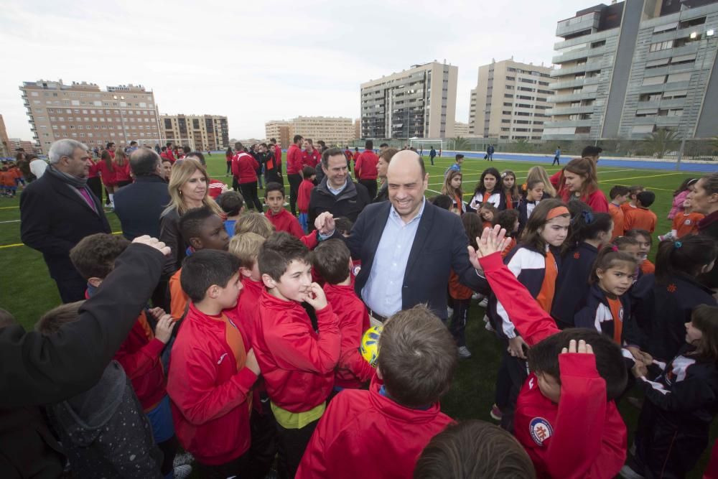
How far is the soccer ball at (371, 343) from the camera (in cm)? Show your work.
Opposite edges: (378, 325), (371, 366)
Actual size ≈ 30.5 cm
Size in pixels = √((378 − 371)² + (366 − 325)²) = 42 px
Focal length ≈ 320 px
Depth = focal length × actual size ÷ size in pixels = 320 × 30.5 ÷ 42 = 232.4 cm
